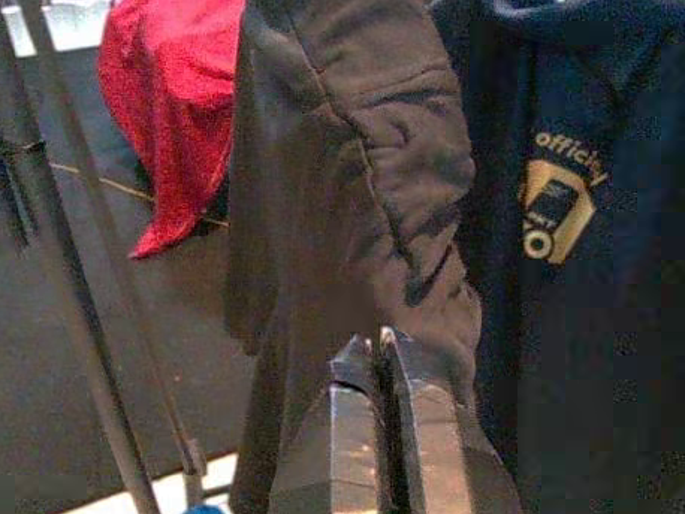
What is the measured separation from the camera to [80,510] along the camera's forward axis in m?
0.886

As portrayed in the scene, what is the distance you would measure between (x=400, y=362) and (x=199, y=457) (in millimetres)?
865

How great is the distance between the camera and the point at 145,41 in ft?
4.090

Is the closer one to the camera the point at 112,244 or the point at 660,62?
the point at 660,62

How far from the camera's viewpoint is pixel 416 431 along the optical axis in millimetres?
78

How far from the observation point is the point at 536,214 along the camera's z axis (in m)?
0.370

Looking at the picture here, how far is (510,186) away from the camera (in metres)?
0.369

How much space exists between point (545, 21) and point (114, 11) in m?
1.311

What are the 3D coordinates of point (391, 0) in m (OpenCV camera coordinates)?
(0.019, -0.102, 0.241)

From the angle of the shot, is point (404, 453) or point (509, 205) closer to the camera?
point (404, 453)

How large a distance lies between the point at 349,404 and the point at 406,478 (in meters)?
0.013

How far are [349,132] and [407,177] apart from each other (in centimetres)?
2.8

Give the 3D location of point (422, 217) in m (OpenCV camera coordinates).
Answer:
(0.031, -0.015, 0.234)

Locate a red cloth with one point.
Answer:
[177,96]

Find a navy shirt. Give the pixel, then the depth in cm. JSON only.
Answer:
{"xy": [596, 274], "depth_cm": 35.5}

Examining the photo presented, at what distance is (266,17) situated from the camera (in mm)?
260

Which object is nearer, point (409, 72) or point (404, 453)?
point (404, 453)

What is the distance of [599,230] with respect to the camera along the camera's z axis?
1.138ft

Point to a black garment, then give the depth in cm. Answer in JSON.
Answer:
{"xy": [347, 186], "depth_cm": 23.5}

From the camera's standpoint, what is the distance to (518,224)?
37.9cm
